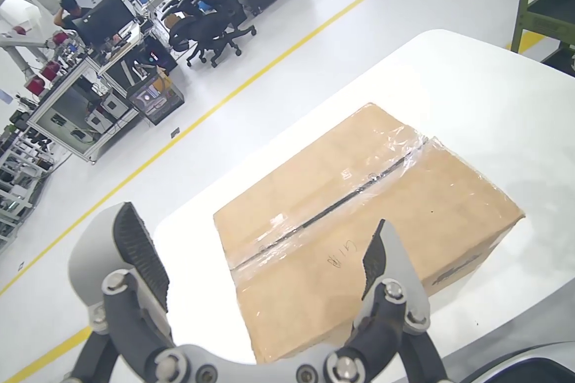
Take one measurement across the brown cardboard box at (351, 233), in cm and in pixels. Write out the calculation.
Actual size ≈ 28.6 cm
Opposite edges: (241, 311), (459, 159)
Size in pixels = sqrt((459 - 241)^2 + (311 - 159)^2) = 266 px
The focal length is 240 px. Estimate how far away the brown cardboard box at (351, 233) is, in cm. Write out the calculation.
Depth = focal length * actual size / size in pixels = 240 * 28.6 / 266 = 25.8 cm
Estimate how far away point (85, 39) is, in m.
2.582
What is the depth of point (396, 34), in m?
1.494
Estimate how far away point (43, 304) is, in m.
1.991
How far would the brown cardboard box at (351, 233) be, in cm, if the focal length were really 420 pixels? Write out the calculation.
Depth = focal length * actual size / size in pixels = 420 * 28.6 / 266 = 45.2 cm
